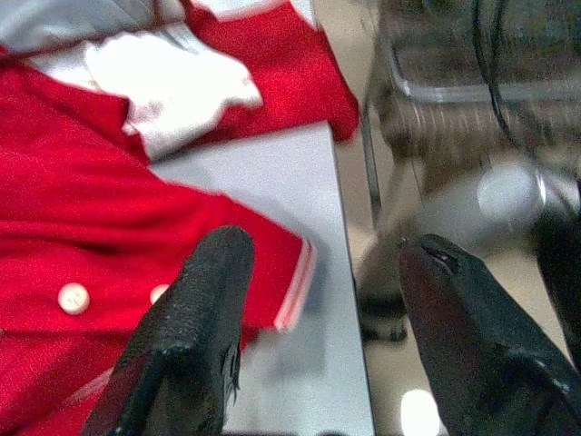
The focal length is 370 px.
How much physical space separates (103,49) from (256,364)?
0.26m

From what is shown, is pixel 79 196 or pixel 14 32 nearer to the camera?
pixel 79 196

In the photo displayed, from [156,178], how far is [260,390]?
12.1 centimetres

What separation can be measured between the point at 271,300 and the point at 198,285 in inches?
4.53

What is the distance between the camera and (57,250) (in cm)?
16.0

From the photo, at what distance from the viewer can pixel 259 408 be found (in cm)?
17.5

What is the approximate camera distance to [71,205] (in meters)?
0.17

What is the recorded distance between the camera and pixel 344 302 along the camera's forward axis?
0.20 meters

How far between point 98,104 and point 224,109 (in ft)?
0.27

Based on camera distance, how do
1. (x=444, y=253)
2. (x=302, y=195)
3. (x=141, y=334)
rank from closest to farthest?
(x=141, y=334) → (x=444, y=253) → (x=302, y=195)

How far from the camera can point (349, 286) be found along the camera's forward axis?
208mm

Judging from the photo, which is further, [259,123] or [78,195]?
[259,123]

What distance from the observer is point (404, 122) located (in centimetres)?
74.8

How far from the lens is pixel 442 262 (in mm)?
80

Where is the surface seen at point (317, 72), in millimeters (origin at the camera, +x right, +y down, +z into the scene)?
(18, -118, 298)

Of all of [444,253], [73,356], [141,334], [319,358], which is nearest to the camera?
[141,334]

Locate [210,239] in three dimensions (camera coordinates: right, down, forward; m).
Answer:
(-0.020, 0.005, 0.089)

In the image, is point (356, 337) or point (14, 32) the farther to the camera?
point (14, 32)

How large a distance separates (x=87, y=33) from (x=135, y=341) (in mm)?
300

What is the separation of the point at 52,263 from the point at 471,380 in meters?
0.16

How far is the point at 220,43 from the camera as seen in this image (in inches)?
13.20

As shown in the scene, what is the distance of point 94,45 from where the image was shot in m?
0.28

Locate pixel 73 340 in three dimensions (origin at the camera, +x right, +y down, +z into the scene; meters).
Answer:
(-0.089, 0.049, 0.148)
